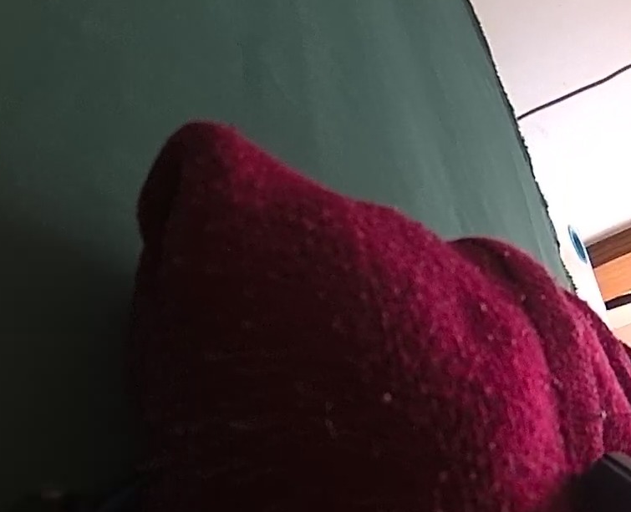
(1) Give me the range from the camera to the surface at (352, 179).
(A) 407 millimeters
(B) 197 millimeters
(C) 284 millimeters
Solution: C
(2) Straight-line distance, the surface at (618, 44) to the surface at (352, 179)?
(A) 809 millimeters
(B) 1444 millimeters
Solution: A
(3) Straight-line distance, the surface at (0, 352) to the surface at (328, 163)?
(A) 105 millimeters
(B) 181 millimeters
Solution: B
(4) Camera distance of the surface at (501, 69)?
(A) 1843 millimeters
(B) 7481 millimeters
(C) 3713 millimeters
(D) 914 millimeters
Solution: D
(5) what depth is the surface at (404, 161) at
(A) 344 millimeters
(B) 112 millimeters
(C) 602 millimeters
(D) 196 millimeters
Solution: A
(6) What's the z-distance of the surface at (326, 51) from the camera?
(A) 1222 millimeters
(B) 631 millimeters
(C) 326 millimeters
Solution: C
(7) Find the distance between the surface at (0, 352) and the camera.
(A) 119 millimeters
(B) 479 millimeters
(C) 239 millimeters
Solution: A
